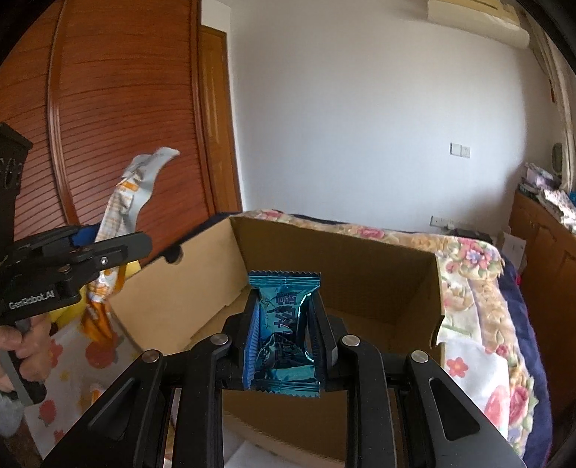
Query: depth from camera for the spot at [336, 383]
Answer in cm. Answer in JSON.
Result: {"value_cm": 6.3}
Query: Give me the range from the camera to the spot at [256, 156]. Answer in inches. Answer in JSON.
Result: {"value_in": 80.1}
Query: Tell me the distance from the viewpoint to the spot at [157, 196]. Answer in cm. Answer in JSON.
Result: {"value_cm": 83.2}
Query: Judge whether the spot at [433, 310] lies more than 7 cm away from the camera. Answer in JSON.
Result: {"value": true}
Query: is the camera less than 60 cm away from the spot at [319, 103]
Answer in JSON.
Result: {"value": false}
